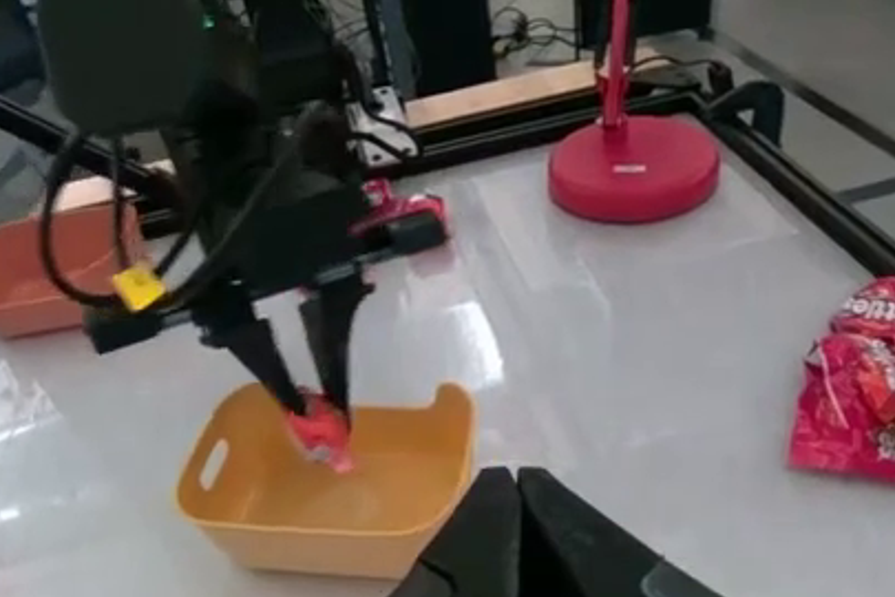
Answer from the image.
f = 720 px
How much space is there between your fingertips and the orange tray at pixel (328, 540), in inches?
10.0 inches
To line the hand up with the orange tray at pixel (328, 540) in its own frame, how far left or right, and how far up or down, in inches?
2.8 inches left, then 5.3 inches down
